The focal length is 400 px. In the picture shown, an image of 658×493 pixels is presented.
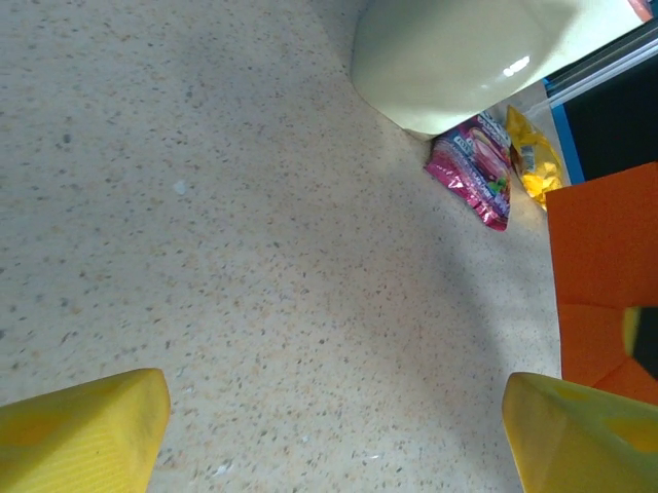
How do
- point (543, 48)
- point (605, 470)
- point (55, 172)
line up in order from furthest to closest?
point (543, 48) → point (55, 172) → point (605, 470)

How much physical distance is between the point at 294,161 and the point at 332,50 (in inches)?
5.62

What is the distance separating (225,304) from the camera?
9.61 inches

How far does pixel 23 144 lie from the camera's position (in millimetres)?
202

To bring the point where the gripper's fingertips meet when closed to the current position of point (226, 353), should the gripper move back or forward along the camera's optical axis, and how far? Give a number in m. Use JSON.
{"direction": "forward", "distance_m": 0.143}

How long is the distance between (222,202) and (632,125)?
2.585ft

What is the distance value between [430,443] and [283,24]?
0.37m

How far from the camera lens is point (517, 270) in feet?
1.57

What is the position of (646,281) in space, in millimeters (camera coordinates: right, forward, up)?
(211, 263, -24)

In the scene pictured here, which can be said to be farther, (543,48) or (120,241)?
(543,48)

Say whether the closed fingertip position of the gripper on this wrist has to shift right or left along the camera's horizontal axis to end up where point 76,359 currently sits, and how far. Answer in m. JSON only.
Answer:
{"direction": "left", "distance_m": 0.123}

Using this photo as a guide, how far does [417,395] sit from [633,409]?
10.50 inches

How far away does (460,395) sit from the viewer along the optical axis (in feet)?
1.15

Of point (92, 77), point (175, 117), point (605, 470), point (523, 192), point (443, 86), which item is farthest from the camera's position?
point (523, 192)

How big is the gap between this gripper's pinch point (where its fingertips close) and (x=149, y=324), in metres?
0.16

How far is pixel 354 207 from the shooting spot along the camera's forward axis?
1.106ft

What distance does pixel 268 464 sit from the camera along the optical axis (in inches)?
9.13

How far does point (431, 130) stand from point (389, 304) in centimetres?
19.5

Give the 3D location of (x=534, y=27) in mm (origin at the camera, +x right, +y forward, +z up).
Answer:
(150, 290, 161)

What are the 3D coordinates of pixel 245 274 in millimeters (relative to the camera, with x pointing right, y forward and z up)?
(-54, 258, -19)

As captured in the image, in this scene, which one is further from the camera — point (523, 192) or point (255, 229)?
point (523, 192)

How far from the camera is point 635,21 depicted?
285 mm

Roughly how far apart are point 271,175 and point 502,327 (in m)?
0.29

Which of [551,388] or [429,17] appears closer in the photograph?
[551,388]

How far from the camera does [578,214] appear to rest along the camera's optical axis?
0.30m

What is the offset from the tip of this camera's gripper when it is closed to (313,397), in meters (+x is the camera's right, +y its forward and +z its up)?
(-0.012, 0.169, -0.066)

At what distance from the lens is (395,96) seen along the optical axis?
14.69 inches
